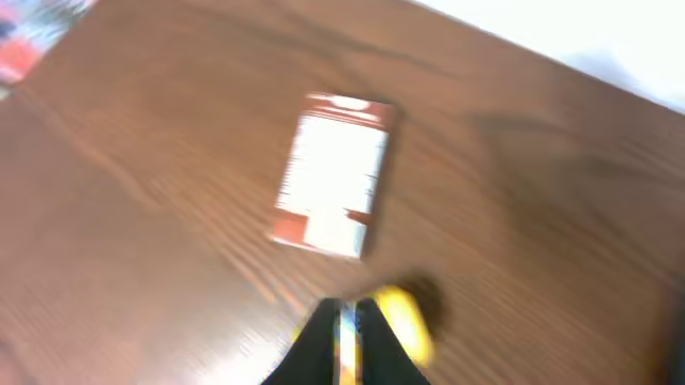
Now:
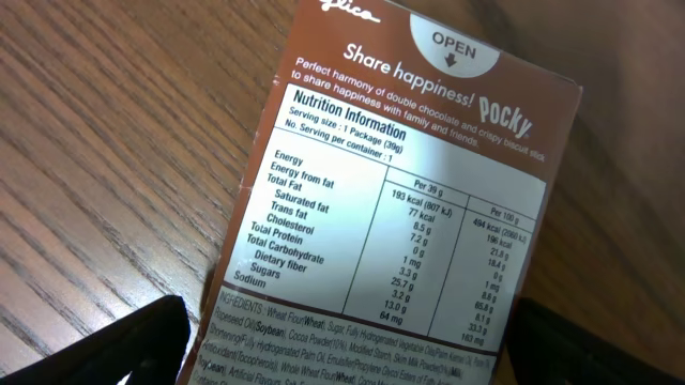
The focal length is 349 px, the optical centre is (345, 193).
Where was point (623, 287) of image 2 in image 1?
[423, 159]
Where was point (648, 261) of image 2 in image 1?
[431, 149]
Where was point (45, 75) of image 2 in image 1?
[233, 140]
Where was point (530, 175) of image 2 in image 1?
[364, 126]
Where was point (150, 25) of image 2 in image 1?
[259, 120]
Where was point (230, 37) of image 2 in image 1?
[282, 117]
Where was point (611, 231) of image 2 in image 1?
[415, 142]
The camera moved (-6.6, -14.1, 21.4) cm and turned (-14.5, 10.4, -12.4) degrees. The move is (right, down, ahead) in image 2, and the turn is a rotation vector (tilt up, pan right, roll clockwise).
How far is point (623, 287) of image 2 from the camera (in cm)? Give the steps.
In image 1: (423, 159)
Lens distortion: small
Without the rotation = (423, 159) rotated by (14.5, -10.4, 12.4) degrees = (376, 80)
Shift in x = 376 - 623 = -247 px
Pixels from centre = 376 - 345 = 31 px
Depth = (focal length * move right - pixels from centre * move ahead) / shift = (349 * (-6.6) - 31 * 21.4) / (-247) = (-2303.4 - 663.4) / (-247) = -2966.8 / (-247) = 12.0 cm
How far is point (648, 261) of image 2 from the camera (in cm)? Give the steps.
In image 1: (431, 149)
Lens distortion: small
Without the rotation = (431, 149) rotated by (14.5, -10.4, 12.4) degrees = (387, 71)
Shift in x = 387 - 648 = -261 px
Pixels from centre = 387 - 345 = 42 px
Depth = (focal length * move right - pixels from centre * move ahead) / shift = (349 * (-6.6) - 42 * 21.4) / (-261) = (-2303.4 - 898.8) / (-261) = -3202.2 / (-261) = 12.3 cm
